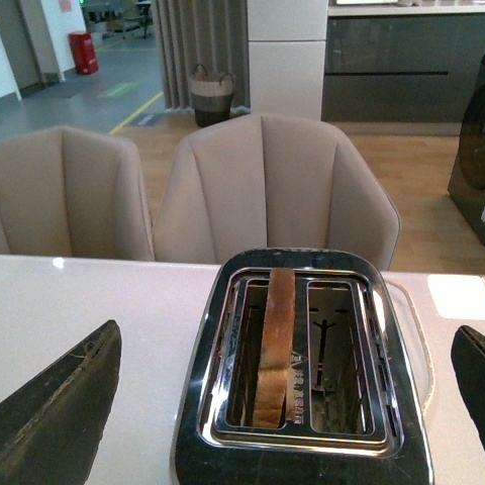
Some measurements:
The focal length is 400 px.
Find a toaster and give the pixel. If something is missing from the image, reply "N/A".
[300, 445]
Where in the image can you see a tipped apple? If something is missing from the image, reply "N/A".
N/A
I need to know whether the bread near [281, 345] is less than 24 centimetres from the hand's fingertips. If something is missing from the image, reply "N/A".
Yes
